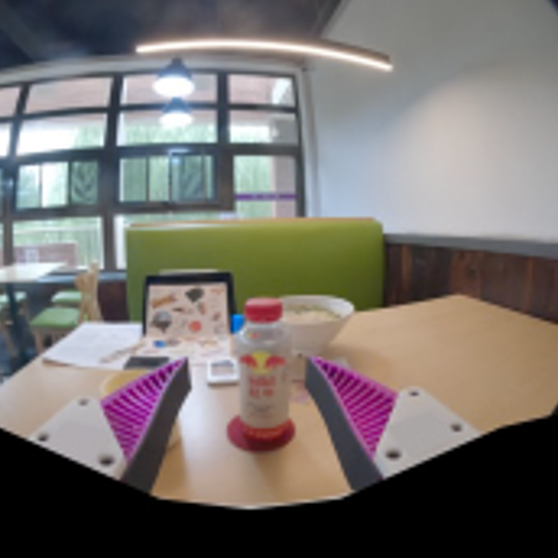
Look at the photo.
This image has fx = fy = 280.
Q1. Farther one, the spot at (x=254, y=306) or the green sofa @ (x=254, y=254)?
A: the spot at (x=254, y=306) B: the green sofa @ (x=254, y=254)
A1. B

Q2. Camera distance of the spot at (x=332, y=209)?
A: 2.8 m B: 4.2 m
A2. A

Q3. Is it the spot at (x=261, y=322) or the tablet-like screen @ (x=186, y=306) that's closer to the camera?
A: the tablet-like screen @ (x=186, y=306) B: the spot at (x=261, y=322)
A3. B

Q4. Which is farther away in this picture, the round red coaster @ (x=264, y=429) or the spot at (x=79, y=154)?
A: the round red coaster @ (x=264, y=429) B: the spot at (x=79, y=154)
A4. B

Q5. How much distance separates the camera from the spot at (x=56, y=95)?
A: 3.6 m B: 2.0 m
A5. B

